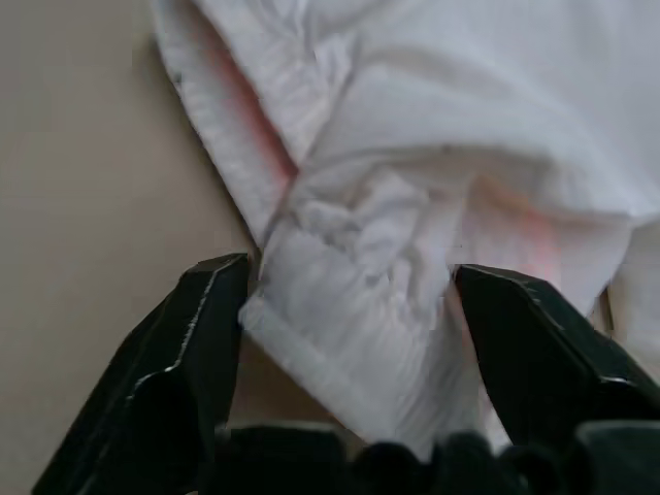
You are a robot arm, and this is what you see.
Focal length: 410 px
distance between pixel 583,393 and pixel 287,42 (inches):
3
pixel 236,52 z distance from camera (inches):
3
camera-to-pixel 166,57 distance (inches):
4
depth reading for pixel 554,311 (inches):
3
shallower of pixel 583,393 and pixel 472,17:
pixel 583,393
distance camera to pixel 155,238 (inches):
4
Euclidean distance pixel 472,17 to pixel 166,57 (inches):
3
depth at pixel 287,42 (inches):
4
